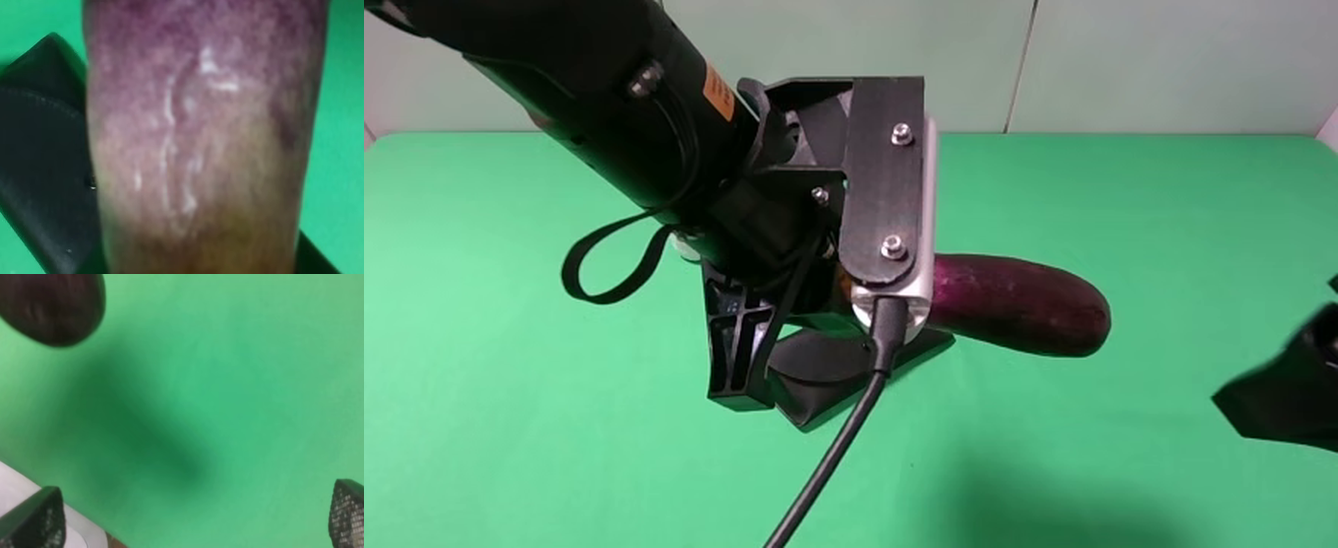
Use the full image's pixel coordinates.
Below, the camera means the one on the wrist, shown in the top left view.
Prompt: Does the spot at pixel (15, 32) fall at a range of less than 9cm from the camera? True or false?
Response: false

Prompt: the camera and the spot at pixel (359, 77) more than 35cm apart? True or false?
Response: false

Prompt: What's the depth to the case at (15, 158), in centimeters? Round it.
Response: 17

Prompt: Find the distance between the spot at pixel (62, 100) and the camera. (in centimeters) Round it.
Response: 17

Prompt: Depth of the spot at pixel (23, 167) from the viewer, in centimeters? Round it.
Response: 17

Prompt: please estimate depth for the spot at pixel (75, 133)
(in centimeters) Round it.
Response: 16

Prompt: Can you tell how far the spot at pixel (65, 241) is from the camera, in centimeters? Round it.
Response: 17

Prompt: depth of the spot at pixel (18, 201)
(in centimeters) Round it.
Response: 17

